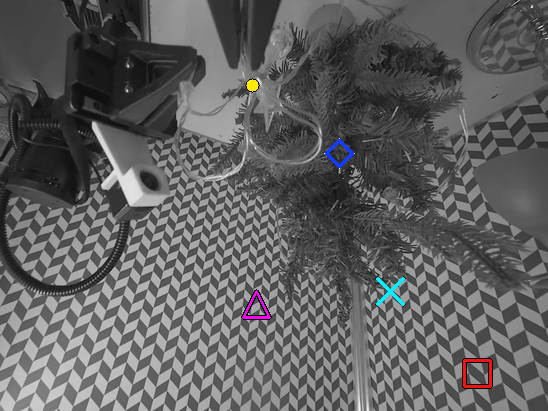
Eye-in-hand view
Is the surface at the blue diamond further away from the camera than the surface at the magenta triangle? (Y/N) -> N
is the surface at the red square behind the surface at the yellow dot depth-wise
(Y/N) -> Y
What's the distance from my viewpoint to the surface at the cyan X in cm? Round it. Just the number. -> 67
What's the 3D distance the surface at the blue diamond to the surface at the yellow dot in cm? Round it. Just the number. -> 15
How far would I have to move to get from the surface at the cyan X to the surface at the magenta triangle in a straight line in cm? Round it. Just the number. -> 38
